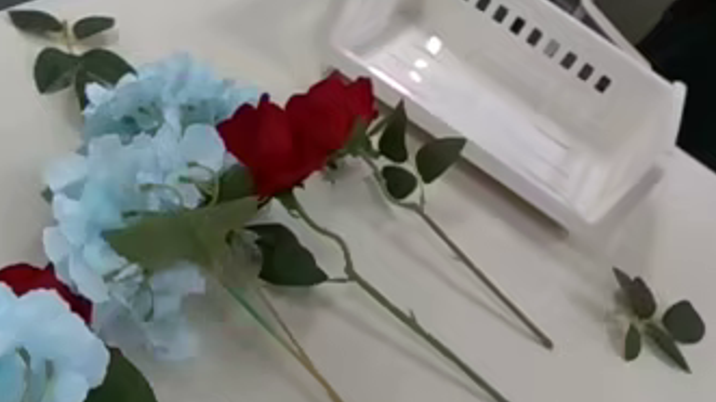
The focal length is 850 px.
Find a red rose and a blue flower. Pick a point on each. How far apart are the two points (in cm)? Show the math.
Red rose: pixel (275, 150), depth ≈ 57.5 cm
Blue flower: pixel (178, 91), depth ≈ 59.8 cm
Difference across the image ≈ 8.4 cm
Depth difference = 59.8 − 57.5 = 2.3 cm
Distance = √(difference across the image² + depth difference²) = √(8.4² + 2.3²) = 8.7 cm
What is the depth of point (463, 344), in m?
0.69
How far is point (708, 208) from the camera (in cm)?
108.5
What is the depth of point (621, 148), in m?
1.01
